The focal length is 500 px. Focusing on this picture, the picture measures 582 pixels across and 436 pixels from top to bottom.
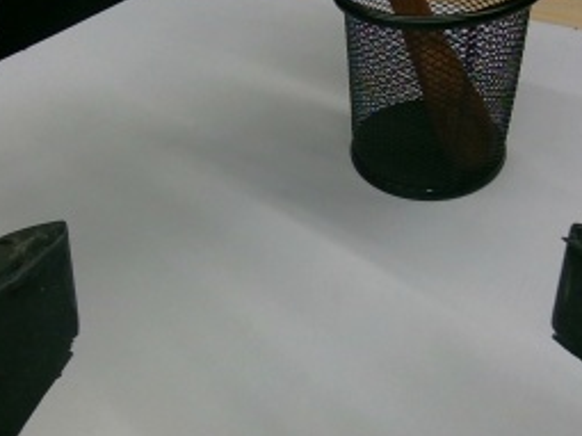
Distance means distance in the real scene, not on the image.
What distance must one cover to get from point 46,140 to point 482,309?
0.298 meters

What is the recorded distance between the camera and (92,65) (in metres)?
0.411

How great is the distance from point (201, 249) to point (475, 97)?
0.483ft

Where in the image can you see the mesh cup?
(373,94)

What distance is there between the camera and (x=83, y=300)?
23.8 centimetres

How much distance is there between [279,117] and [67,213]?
144 millimetres

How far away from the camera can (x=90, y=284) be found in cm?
24.5

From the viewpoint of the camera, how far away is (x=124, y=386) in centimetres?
20.4

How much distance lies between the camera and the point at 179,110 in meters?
0.345

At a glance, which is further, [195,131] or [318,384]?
[195,131]

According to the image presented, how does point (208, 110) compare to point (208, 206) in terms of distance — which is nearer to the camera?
point (208, 206)

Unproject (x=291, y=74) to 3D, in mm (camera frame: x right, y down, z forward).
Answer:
(0, -105, 359)

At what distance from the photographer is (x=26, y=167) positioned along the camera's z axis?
321 mm

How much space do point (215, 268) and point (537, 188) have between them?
164mm

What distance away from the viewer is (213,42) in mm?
410

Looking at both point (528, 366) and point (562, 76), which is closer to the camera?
point (528, 366)

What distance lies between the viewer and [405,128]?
234mm

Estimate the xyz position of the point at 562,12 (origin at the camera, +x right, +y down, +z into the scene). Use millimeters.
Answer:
(221, -168, 409)
